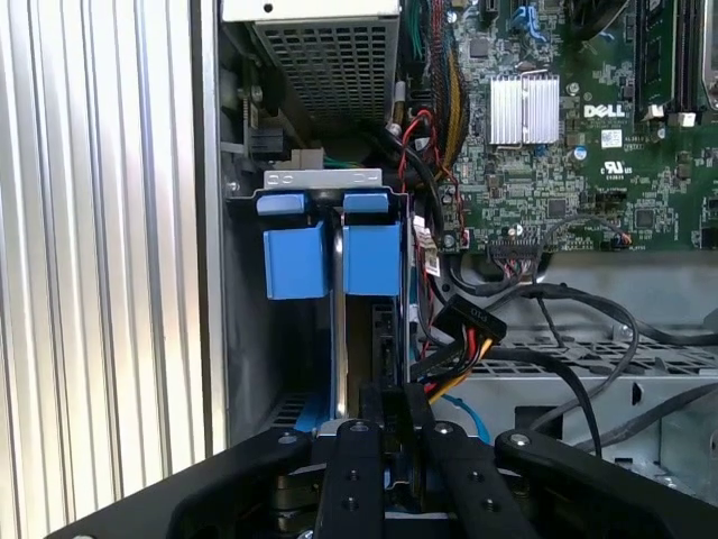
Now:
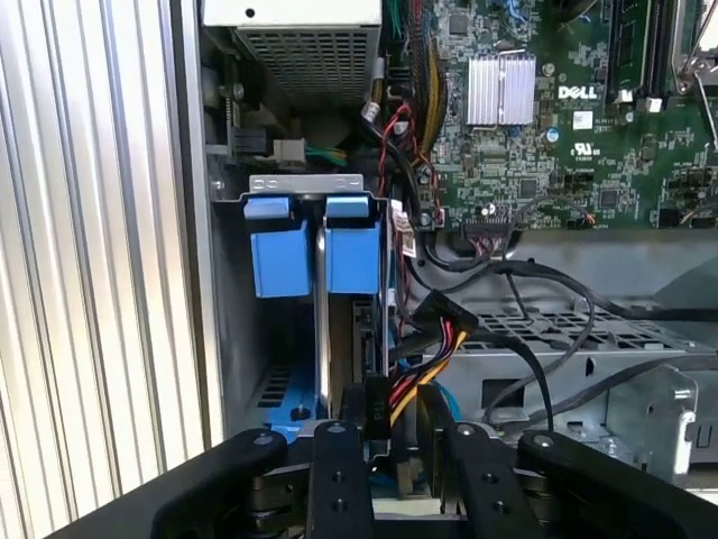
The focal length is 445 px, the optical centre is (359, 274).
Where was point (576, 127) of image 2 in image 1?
[604, 145]
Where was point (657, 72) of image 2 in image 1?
[688, 86]
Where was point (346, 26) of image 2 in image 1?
[364, 18]
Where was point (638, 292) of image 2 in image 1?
[685, 321]
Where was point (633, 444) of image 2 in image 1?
[694, 484]
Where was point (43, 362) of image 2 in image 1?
[56, 389]
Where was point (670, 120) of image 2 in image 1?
[705, 137]
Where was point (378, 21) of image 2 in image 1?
[396, 14]
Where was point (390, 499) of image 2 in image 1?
hidden
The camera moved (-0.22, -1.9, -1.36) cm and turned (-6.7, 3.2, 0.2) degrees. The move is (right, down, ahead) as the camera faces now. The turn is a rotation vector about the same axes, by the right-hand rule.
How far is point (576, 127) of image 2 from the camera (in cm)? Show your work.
Same point in image 1: (604, 145)
Lens distortion: small
With the camera's turn undone = (604, 145) rotated by (6.7, -3.2, -0.2) degrees = (581, 90)
Disparity in y = 90 - 127 = -37 px
Pixels from centre = 90 - 274 = -184 px
Depth = (focal length * move down - pixels from centre * move ahead) / disparity = (445 * (-1.9) - (-184) * (-1.36)) / (-37) = (-845.5 - 250.24) / (-37) = -1095.74 / (-37) = 29.6 cm
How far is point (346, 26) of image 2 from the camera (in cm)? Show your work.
Same point in image 1: (364, 18)
Lens distortion: small
With the camera's turn undone = (364, 18) rotated by (6.7, -3.2, -0.2) degrees = (337, -57)
Disparity in y = -57 - 26 = -83 px
Pixels from centre = -57 - 274 = -331 px
Depth = (focal length * move down - pixels from centre * move ahead) / disparity = (445 * (-1.9) - (-331) * (-1.36)) / (-83) = (-845.5 - 450.16) / (-83) = -1295.66 / (-83) = 15.6 cm
